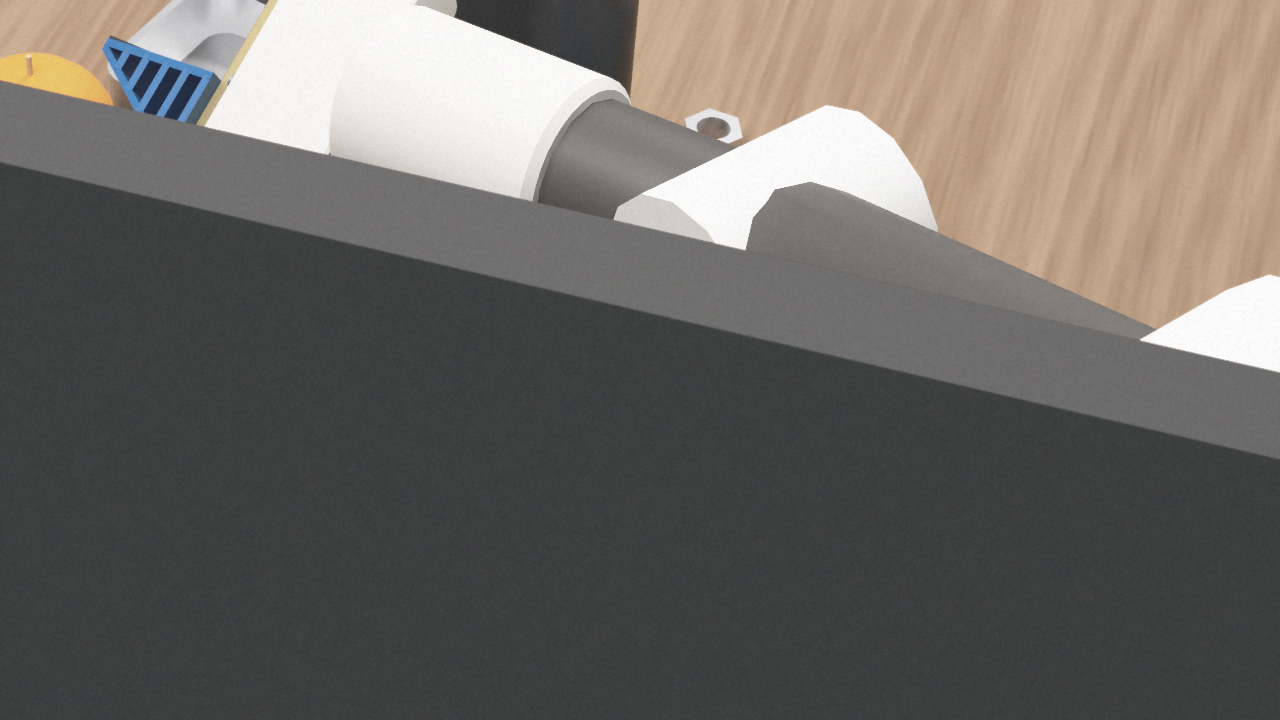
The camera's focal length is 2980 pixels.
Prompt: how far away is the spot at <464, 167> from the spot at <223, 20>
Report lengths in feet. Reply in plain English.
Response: I get 1.8 ft.

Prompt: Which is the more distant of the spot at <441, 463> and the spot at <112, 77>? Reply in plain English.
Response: The spot at <112, 77> lies farther out.

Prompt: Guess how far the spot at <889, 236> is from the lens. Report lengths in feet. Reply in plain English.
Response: Roughly 2.7 ft from the viewpoint.

